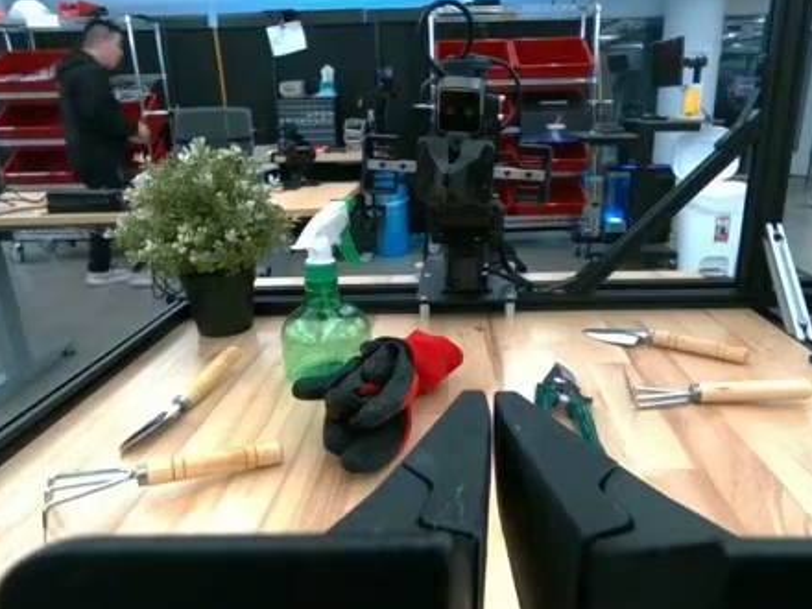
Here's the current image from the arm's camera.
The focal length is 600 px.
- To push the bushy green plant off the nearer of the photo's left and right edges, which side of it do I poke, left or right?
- Right.
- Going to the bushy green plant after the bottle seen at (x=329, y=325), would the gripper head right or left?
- Left.
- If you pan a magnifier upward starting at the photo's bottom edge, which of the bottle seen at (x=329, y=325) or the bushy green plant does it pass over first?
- The bottle.
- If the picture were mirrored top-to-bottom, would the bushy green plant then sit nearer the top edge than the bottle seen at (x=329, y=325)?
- No.
